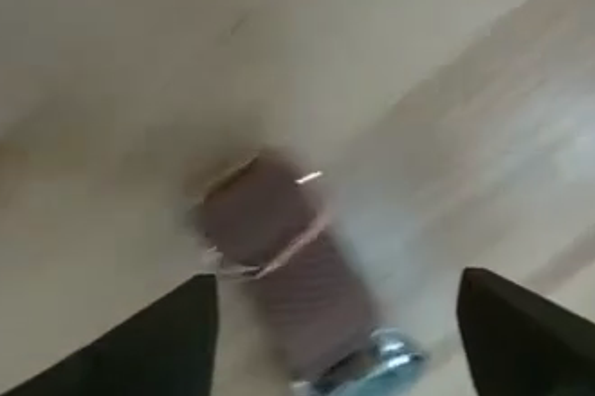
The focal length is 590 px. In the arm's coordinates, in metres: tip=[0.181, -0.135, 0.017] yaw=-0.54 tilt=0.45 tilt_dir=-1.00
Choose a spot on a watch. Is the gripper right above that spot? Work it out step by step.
Watch: at (292, 292)
Where the gripper would land: (316, 254)
Gap right in the picture ≈ -0.006 m
Gap up in the picture ≈ -0.008 m
Picture right, in the arm's axes = (cos(yaw), sin(yaw)) = (cos(-0.54), sin(-0.54)) = (0.858, -0.514)
Picture up, in the arm's axes = (-sin(yaw), cos(yaw)) = (0.514, 0.858)
Move = gap right · picture right + gap up · picture up = -0.006 · (0.858, -0.514) + (-0.008) · (0.514, 0.858) = (-0.009, -0.004) m
New position = tip + move = (0.181, -0.135) + (-0.009, -0.004) = (0.172, -0.139) m
Length of the move = √((-0.009)² + (-0.004)²) = 0.010 m
Lined up (within 0.02 m)? 0.010 < 0.02, so yes
